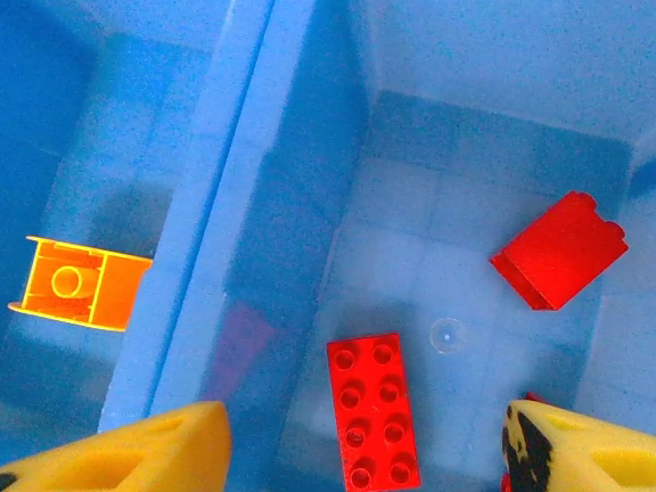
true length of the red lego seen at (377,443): 6.2cm
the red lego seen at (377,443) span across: 3.1cm
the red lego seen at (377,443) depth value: 18.6cm
